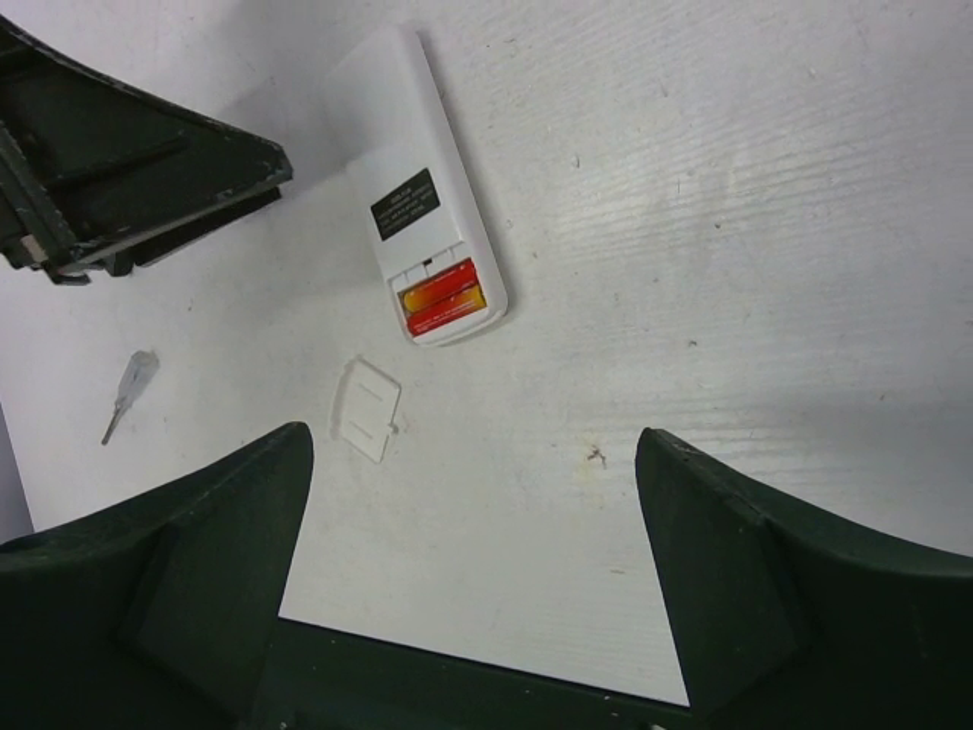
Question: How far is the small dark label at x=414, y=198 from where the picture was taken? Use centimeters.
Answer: Somewhere near 25.0 cm.

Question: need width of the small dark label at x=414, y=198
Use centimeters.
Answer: 1.7 cm wide.

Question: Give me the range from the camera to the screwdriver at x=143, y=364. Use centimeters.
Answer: 42.6 cm, roughly.

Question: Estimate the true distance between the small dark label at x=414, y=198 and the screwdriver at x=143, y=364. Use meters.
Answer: ~0.287 m

